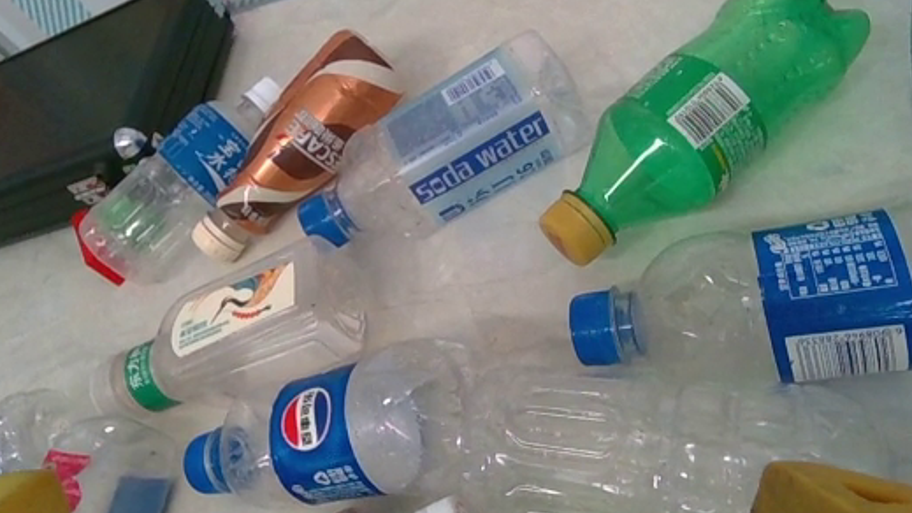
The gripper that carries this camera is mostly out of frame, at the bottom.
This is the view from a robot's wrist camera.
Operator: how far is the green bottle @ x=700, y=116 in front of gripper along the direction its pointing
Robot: approx. 207 mm
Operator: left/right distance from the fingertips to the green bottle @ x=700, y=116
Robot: right by 121 mm
